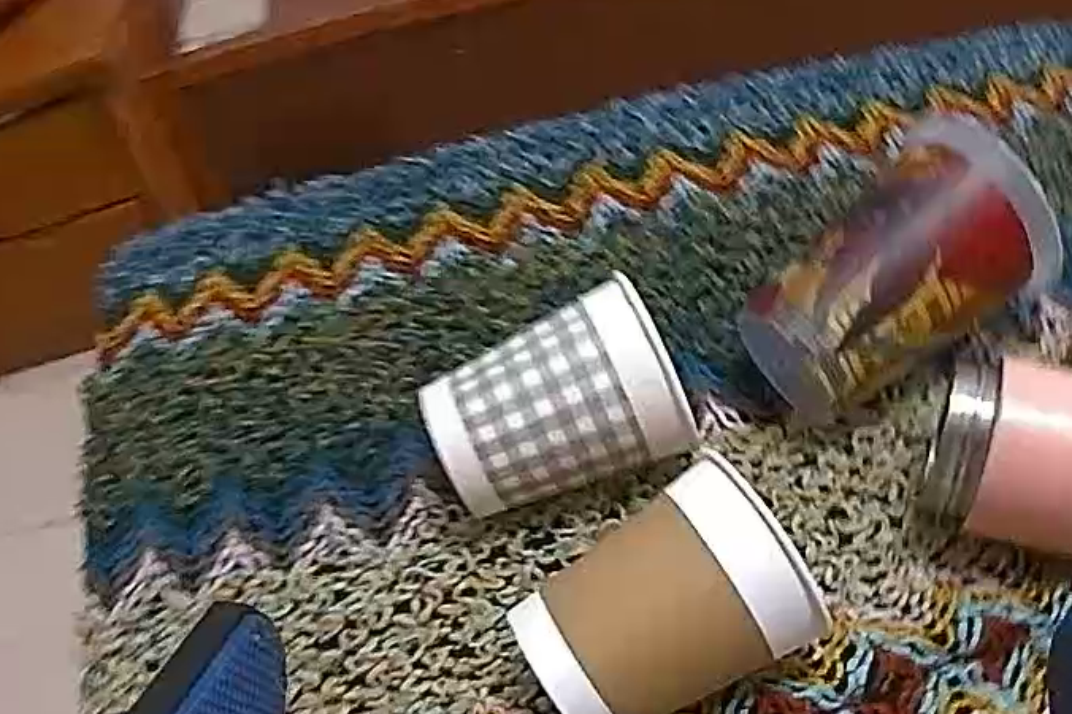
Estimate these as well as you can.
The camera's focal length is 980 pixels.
Is the grey checked cup located at (558,397) broader than 4 in?
no

In the displayed image, does the grey checked cup located at (558,397) lie down or up relative to the red printed cup located at (899,267)?
down

Reply with right or left: which side of the brown sleeved paper cup located at (670,600) is the red printed cup located at (899,267) on in the image?
right

Vertically in the frame, which direction is the grey checked cup located at (558,397) from the brown sleeved paper cup located at (670,600): down or up?
up

